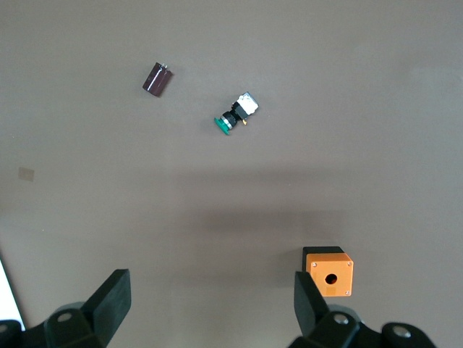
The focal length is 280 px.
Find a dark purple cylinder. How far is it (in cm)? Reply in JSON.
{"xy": [157, 78], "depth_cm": 48.1}
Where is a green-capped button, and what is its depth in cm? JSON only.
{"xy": [233, 115], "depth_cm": 49.4}
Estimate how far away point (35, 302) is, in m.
0.589
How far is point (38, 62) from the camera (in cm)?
50.1
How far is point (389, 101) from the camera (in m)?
0.507
